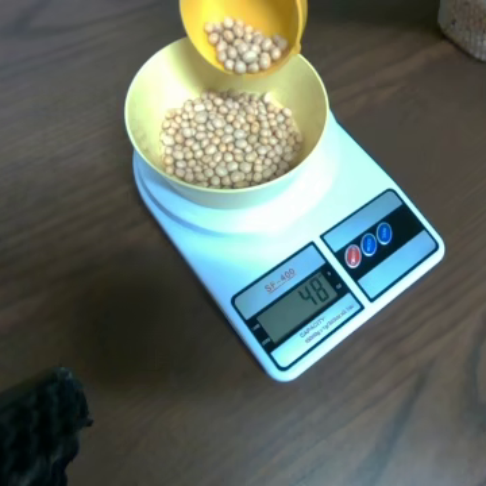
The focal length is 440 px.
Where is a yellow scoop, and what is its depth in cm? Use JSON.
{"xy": [278, 22], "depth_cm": 27.1}
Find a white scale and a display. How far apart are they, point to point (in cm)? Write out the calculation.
White scale: at (303, 261), depth ≈ 28.6 cm
Display: at (305, 301), depth ≈ 27.8 cm
Offset in the image plane ≈ 2.5 cm
Depth offset = 28.6 - 27.8 = 0.8 cm
Total distance = √(offset in the image plane² + depth offset²) = √(2.5² + 0.8²) = 2.6 cm
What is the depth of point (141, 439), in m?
0.254
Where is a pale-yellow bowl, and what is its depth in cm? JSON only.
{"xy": [176, 74], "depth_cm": 28.3}
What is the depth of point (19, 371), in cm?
26.3
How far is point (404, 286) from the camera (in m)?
0.293
